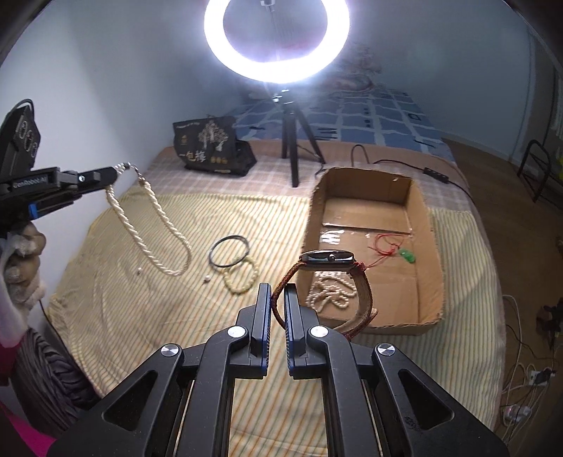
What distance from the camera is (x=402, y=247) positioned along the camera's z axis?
29.7 cm

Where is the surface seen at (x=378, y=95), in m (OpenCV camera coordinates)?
(0.585, -0.799, 0.963)

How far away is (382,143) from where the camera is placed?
55.6 centimetres

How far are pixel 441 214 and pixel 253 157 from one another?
44.5 centimetres

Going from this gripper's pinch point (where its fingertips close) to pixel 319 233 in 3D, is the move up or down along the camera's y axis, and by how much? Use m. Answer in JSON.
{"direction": "up", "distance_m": 0.037}

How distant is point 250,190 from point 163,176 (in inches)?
12.88

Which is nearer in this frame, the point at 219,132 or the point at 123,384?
the point at 123,384

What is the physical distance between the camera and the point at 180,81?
664 millimetres

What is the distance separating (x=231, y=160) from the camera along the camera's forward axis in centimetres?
47.3

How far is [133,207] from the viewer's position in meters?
0.497

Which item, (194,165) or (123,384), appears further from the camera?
(194,165)

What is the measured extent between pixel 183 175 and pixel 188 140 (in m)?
0.100

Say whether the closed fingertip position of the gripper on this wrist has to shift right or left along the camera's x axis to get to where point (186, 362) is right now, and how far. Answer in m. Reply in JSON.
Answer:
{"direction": "left", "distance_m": 0.034}

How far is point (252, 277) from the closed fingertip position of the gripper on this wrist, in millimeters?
188

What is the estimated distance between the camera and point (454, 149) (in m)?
1.075

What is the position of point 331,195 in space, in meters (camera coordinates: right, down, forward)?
(0.103, -0.072, 0.392)

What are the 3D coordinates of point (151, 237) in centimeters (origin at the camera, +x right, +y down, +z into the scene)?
(-26.9, 0.7, 40.8)

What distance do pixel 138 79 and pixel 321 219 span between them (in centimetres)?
76.0

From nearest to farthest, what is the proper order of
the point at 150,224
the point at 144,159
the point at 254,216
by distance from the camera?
the point at 254,216 < the point at 150,224 < the point at 144,159

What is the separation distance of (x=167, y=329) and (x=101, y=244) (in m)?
0.346

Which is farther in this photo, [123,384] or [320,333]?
[320,333]

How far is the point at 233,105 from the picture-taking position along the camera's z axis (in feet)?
3.429

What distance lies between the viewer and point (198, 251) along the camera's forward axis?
365mm

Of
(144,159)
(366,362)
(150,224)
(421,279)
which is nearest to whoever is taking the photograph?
(366,362)

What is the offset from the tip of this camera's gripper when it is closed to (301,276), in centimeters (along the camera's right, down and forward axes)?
(2.7, 1.3, 11.7)

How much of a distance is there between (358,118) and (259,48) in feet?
1.848

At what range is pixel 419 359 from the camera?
0.191 m
